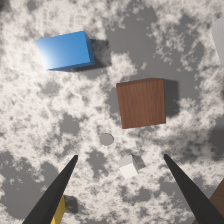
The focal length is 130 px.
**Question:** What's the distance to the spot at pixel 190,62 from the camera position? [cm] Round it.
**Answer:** Around 20 cm.

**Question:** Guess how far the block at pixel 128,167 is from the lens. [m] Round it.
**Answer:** Around 0.23 m.

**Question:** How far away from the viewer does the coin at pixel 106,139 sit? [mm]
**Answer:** Around 242 mm.

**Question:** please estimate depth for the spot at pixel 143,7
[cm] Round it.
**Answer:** Around 18 cm.

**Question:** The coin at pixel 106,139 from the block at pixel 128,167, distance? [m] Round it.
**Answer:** Around 0.06 m.

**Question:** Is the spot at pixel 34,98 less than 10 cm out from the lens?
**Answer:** No.

